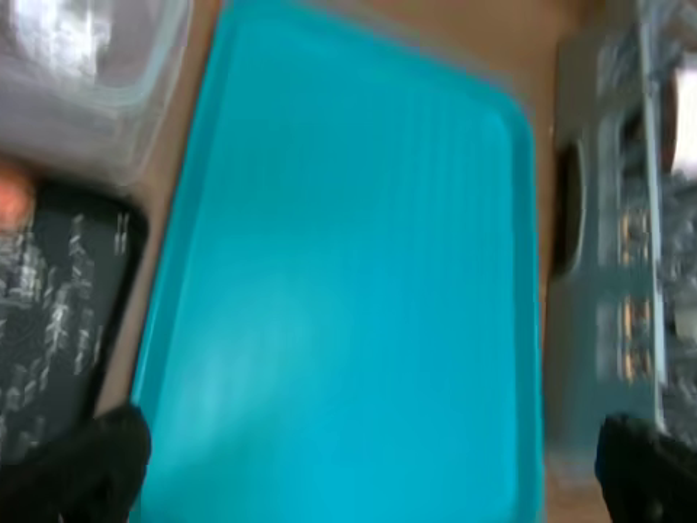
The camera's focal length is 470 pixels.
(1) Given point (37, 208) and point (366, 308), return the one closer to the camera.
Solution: point (37, 208)
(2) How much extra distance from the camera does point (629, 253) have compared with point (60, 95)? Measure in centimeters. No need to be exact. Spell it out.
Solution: sixteen centimetres
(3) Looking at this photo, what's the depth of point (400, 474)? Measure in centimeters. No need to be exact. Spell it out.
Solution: thirty-three centimetres
